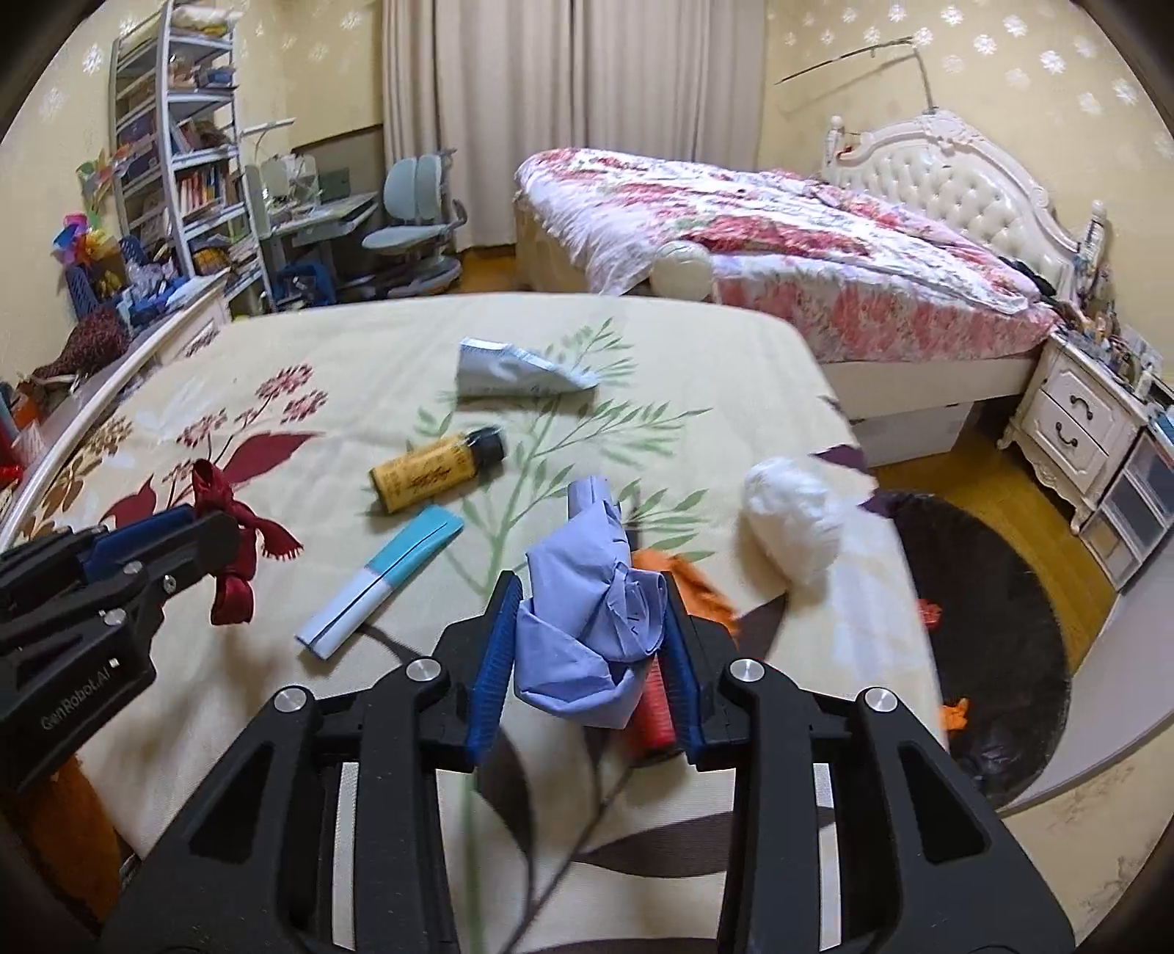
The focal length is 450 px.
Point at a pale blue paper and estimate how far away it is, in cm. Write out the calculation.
Pixel: (593, 617)
Edges: (533, 592), (664, 611)
Span in the image = sqrt((664 - 533)^2 + (611 - 592)^2) = 132 px
Actual span: about 3.2 cm
Depth = focal length * actual span / span in the image = 450 * 3.2 / 132 = 10.9 cm
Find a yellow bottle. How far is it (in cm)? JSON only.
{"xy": [417, 475], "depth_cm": 20.8}
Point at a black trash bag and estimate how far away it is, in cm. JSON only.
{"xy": [952, 564], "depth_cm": 30.8}
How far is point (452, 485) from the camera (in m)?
0.22
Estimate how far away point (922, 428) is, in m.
1.11
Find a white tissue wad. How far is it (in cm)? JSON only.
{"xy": [792, 511], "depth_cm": 17.2}
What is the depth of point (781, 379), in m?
0.32
